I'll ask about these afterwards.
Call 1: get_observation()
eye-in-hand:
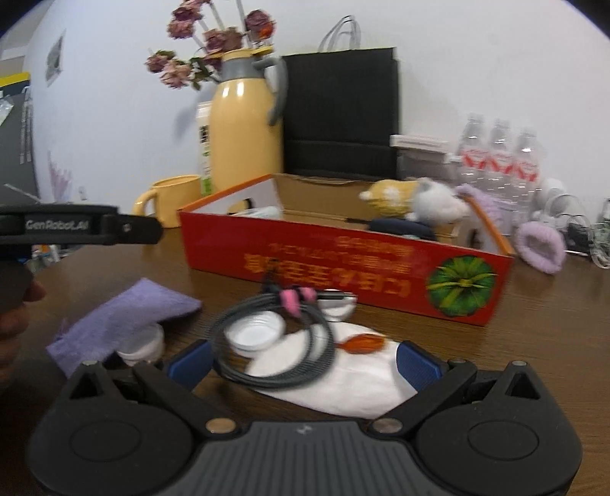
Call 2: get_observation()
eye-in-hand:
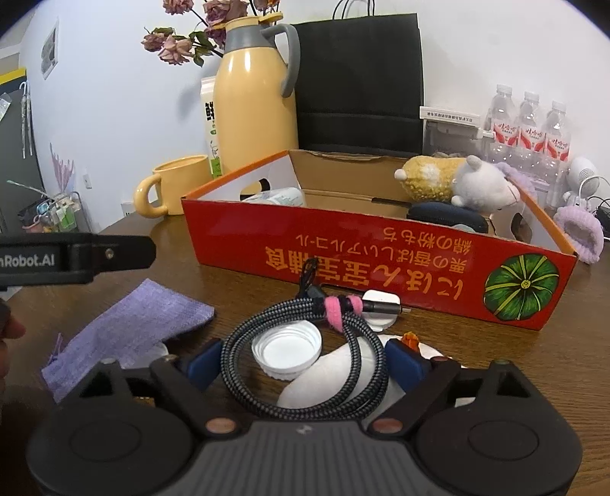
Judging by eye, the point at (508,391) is 6.9 centimeters from the camera.
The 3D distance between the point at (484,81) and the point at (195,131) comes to 78.6 centimeters.
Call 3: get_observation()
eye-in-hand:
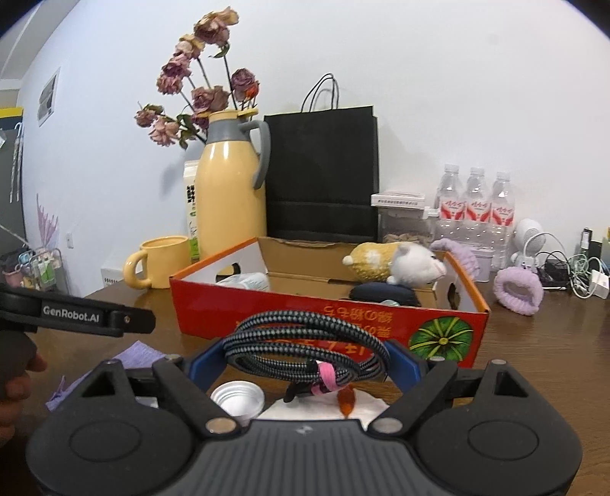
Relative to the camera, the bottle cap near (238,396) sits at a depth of 20.3 centimeters.
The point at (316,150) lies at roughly 55.3 centimeters from the camera.
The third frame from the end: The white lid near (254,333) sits 19.8 centimeters from the camera.
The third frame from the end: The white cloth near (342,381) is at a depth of 16.0 centimeters.
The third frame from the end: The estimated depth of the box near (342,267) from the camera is 24.1 centimeters.
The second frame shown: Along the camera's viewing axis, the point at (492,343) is 16.7 centimeters out.
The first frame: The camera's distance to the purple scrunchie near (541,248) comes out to 31.1 centimeters.
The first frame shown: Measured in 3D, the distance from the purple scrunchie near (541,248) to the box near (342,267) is 32.8 centimeters.
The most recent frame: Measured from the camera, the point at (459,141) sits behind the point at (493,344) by 24.8 centimeters.
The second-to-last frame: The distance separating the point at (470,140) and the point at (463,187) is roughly 24.9 centimeters.
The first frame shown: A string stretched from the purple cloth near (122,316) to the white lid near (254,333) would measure 13.2 centimeters.
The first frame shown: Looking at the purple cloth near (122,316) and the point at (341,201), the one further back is the point at (341,201).
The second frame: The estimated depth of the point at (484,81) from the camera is 37.9 centimeters.
